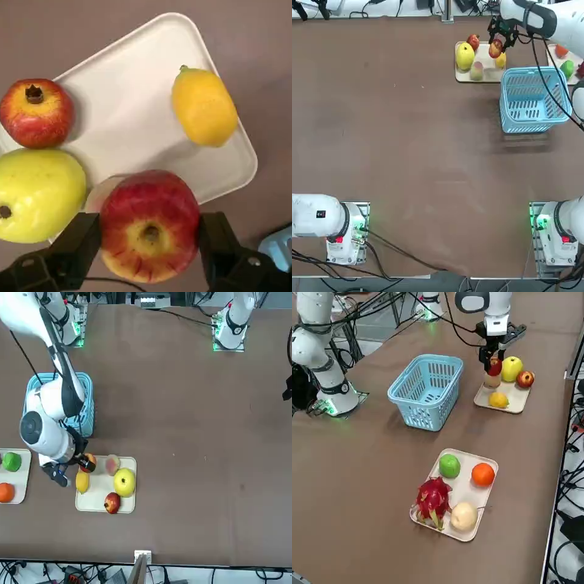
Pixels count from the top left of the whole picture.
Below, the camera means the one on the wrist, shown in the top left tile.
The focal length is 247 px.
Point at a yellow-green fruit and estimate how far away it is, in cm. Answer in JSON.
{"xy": [30, 195], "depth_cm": 24.5}
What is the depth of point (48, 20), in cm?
29.1
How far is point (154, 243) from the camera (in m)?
0.131
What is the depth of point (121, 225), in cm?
13.1
